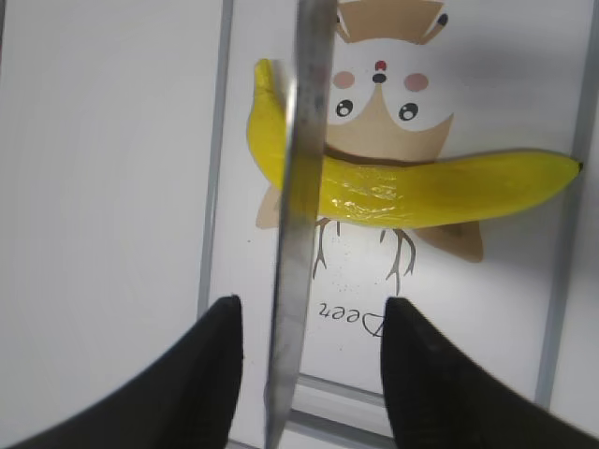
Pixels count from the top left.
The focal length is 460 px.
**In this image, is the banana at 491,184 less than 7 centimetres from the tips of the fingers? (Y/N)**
N

